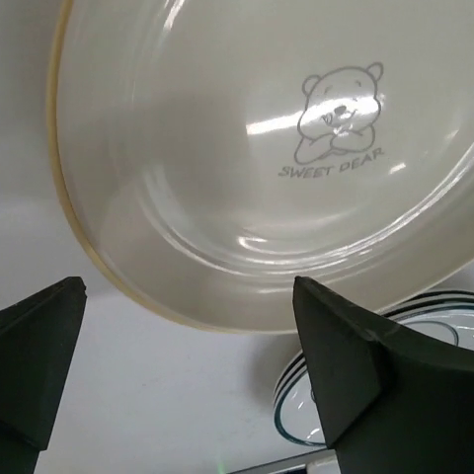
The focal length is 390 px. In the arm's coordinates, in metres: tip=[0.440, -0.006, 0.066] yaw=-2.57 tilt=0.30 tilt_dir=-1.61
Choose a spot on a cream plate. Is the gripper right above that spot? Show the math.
Cream plate: pixel (245, 145)
Going straight down, the gripper lands at: (175, 237)
Error right in the image ≈ 0.032 m
Error up in the image ≈ 0.037 m
Image right, in the arm's axes = (cos(yaw), sin(yaw)) = (cos(-2.57), sin(-2.57)) = (-0.841, -0.541)
Image up, in the arm's axes = (-sin(yaw), cos(yaw)) = (0.541, -0.841)
Move = error right × image right + error up × image up = 0.032 × (-0.841, -0.541) + 0.037 × (0.541, -0.841) = (-0.007, -0.048) m
Goal = tip + move = (0.440, -0.006) + (-0.007, -0.048) = (0.433, -0.054) m
Length of the move = √((-0.007)² + (-0.048)²) = 0.049 m
Lined up (within 0.02 m)? 0.049 ≥ 0.02, so no
